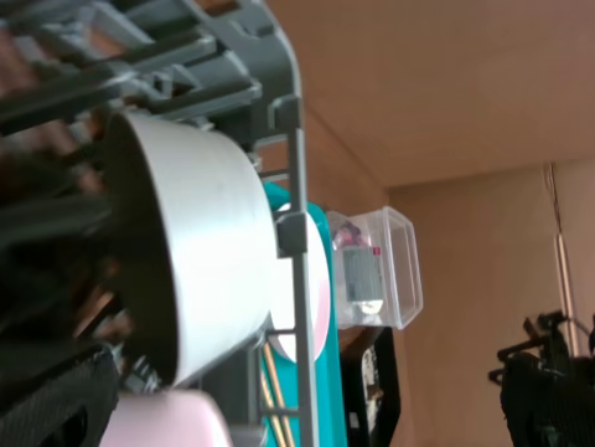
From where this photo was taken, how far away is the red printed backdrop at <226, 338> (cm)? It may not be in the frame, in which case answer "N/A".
N/A
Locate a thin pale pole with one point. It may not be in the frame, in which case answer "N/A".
<562, 268>
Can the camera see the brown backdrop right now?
yes
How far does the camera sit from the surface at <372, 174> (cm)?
105.8 centimeters
